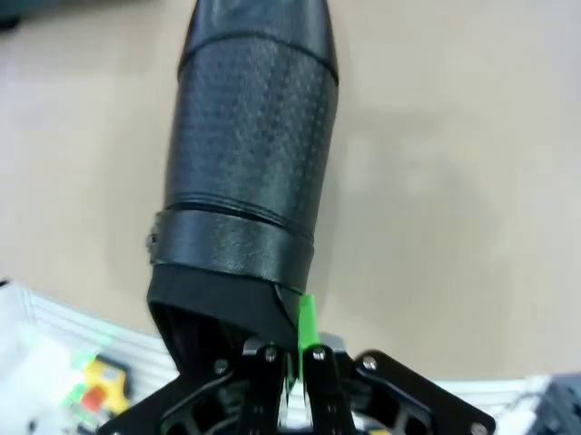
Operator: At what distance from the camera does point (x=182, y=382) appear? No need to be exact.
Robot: 4 inches
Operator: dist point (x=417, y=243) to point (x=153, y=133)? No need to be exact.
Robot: 9 inches
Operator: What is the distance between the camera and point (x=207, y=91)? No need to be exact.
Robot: 5 inches
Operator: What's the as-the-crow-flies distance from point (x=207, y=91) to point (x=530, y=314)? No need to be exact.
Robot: 13 inches
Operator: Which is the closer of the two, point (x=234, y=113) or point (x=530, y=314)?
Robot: Point (x=234, y=113)
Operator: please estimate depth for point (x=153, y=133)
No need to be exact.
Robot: 10 inches
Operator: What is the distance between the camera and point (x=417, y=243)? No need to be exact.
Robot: 10 inches
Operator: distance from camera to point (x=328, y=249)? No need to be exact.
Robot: 10 inches
